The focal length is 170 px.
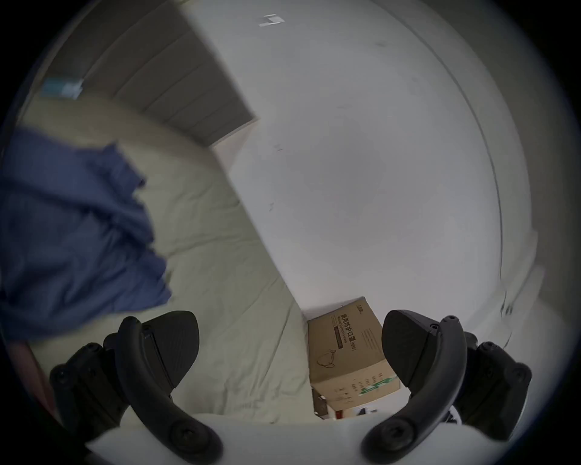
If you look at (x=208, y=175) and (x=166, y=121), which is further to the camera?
(x=208, y=175)

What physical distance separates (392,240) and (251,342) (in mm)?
1128

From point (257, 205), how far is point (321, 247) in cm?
51.3

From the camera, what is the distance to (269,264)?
1093 mm

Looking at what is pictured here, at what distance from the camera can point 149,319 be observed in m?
0.217

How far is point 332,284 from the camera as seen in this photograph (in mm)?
1213

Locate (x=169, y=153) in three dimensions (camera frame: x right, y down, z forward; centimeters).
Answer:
(-43.0, -28.4, 47.2)

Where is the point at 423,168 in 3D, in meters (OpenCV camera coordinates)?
(1.014, -0.500, 1.004)

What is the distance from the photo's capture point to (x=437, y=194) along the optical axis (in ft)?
3.386

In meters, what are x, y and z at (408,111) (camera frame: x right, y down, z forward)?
(0.931, -0.963, 0.916)

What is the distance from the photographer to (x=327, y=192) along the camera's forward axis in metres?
1.083

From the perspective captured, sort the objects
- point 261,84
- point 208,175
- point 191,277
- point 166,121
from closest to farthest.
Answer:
1. point 191,277
2. point 166,121
3. point 208,175
4. point 261,84

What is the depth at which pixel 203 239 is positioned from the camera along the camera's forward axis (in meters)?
0.518

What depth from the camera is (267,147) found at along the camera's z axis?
1031 mm

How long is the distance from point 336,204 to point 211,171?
0.780 metres

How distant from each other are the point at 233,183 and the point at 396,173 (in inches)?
44.86

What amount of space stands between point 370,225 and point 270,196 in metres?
0.712

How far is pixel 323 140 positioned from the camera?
101.3 centimetres

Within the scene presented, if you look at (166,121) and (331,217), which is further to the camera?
(331,217)

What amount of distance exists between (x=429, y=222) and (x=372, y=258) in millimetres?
574

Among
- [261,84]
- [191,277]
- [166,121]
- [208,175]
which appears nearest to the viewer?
[191,277]

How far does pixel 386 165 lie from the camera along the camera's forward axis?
102.4 centimetres
